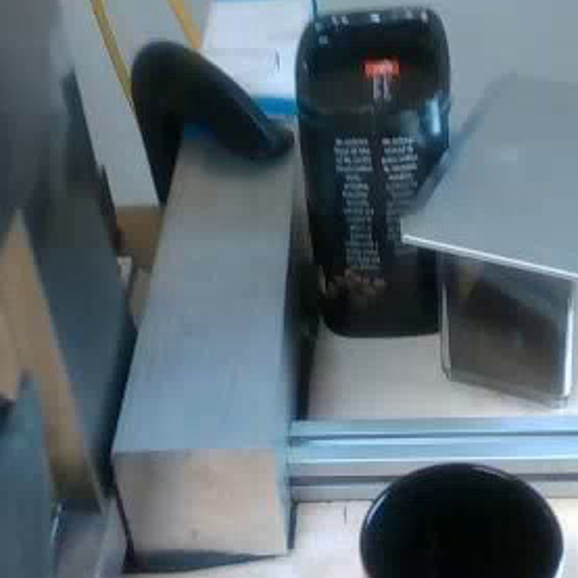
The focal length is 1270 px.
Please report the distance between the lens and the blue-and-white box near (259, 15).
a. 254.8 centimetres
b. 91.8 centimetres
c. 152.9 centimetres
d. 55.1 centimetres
b.
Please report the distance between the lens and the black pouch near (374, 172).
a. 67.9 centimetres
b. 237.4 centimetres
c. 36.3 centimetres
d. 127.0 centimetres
a.
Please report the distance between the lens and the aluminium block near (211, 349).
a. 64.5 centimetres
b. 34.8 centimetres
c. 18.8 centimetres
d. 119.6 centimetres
a.
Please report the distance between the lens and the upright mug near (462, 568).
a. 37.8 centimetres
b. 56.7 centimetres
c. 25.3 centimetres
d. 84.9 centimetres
b.
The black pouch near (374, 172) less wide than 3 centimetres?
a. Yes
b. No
b.
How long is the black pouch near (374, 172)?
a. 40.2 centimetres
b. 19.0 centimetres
b.
